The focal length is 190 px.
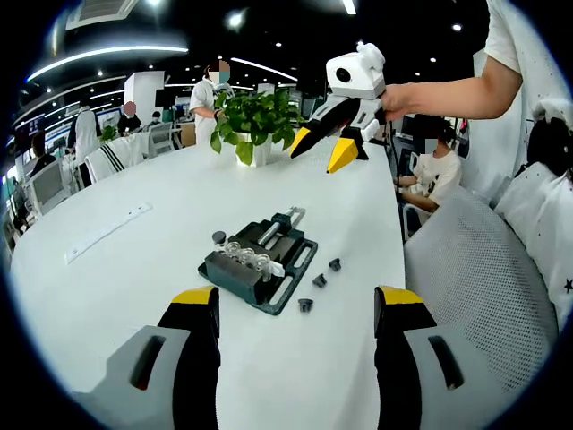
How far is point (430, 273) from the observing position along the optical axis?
233mm

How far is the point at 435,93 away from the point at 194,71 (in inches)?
270.09

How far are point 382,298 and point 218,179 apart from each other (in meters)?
0.59

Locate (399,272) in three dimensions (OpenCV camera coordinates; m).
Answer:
(0.176, 0.106, 0.265)

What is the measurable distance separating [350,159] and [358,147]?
0.02m

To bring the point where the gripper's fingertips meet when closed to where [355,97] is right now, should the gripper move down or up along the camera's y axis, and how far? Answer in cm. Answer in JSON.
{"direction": "up", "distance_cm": 22.5}

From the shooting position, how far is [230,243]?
23.5 centimetres

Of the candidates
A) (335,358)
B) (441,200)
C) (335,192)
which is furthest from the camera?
(441,200)

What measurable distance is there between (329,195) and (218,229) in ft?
1.00

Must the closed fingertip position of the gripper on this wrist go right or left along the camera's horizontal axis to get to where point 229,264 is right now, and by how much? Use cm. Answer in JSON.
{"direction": "left", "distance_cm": 8.0}

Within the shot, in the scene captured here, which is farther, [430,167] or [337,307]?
[430,167]

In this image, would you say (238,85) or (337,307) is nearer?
(337,307)

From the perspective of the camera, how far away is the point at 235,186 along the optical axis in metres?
0.53

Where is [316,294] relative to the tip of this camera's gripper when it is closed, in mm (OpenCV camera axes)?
(28, 55, 118)

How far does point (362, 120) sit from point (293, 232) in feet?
0.67

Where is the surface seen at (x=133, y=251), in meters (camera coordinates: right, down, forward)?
(-0.302, 0.080, 0.256)

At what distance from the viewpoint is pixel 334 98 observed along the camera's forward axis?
0.26 metres

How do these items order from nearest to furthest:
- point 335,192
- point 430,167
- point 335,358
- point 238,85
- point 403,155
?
point 335,358 < point 335,192 < point 430,167 < point 403,155 < point 238,85

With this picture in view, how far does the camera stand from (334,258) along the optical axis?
11.64 inches

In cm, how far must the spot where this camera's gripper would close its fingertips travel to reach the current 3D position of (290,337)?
10.4

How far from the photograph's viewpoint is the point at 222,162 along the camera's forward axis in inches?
29.56

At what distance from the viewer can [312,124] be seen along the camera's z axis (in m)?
0.26

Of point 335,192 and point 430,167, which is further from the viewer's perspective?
point 430,167

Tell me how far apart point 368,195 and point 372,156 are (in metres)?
0.69

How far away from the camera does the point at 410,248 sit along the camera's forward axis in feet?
1.02

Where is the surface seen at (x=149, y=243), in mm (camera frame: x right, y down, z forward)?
(-278, 66, 283)

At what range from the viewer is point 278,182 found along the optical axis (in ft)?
1.89
